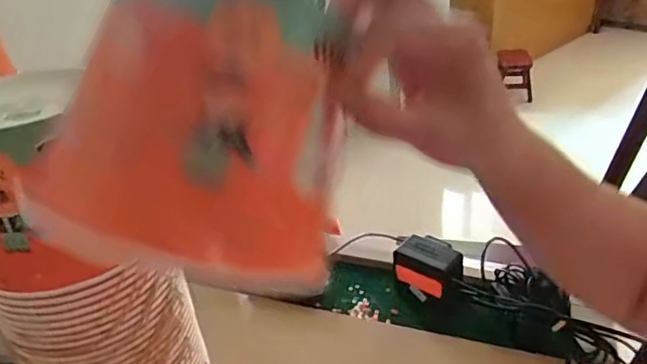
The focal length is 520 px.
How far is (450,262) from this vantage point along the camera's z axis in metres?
0.624

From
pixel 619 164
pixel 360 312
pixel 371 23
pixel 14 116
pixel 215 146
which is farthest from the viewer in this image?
pixel 619 164

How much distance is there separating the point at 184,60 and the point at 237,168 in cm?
5.0

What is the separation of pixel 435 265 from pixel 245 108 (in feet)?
1.486

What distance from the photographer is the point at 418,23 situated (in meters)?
0.249

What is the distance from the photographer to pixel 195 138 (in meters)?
0.219

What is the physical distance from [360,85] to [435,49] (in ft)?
0.137

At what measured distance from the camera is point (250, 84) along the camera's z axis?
22.5 cm

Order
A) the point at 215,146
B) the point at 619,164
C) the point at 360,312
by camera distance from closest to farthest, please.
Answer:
the point at 215,146
the point at 360,312
the point at 619,164

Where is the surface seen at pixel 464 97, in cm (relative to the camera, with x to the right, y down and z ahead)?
(7.0, -4.2, 26.0)

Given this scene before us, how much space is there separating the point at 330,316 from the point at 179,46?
1.564 ft

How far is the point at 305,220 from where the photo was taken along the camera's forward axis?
0.250 meters

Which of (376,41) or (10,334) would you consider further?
(10,334)

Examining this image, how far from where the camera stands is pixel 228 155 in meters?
0.224

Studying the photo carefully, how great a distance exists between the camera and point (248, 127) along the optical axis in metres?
0.226

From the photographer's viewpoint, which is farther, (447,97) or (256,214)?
(447,97)

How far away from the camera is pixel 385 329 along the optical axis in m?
0.614

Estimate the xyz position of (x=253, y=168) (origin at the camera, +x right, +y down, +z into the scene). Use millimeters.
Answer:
(-31, -6, 229)

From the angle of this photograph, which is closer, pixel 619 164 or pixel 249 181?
pixel 249 181

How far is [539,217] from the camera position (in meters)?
0.336

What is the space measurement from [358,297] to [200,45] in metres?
0.522

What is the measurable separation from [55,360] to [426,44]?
1.309 ft

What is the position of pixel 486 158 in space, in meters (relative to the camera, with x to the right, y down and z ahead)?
(0.086, -0.012, 0.274)
